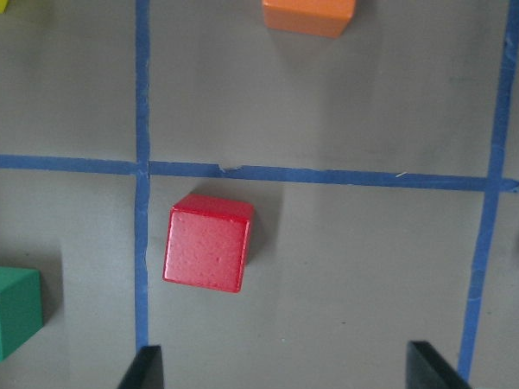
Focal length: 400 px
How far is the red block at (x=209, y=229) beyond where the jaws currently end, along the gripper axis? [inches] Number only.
3.1

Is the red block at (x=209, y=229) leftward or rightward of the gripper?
left

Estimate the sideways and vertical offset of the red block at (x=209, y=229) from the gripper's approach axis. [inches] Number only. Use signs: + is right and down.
-1.5, -1.5

